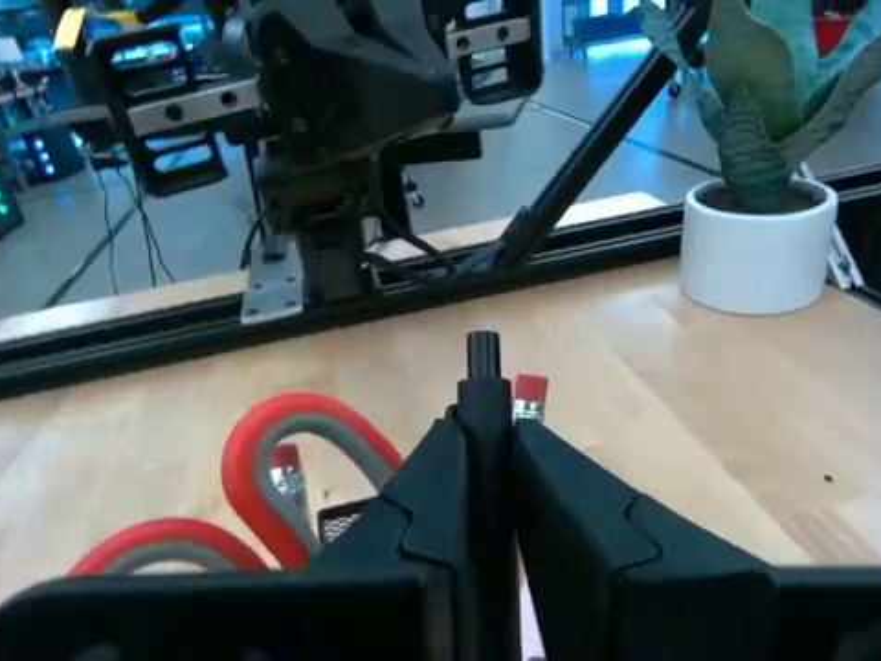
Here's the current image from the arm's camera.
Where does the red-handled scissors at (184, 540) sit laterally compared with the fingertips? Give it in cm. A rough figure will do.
left 6 cm
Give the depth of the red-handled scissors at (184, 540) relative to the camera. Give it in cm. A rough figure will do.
11 cm
